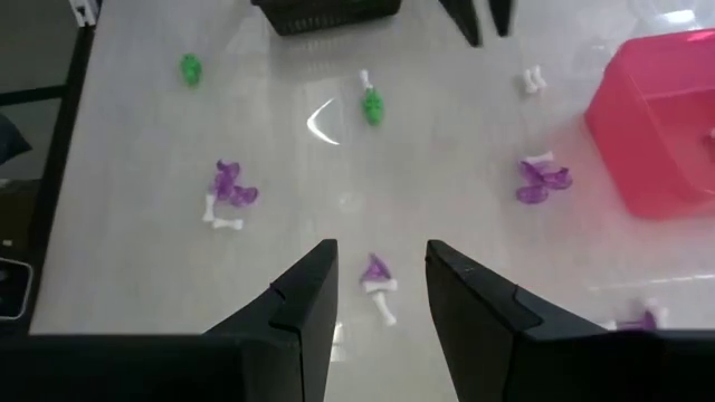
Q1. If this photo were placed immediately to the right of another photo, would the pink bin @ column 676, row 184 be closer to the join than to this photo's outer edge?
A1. no

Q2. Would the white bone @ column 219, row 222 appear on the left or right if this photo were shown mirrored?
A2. right

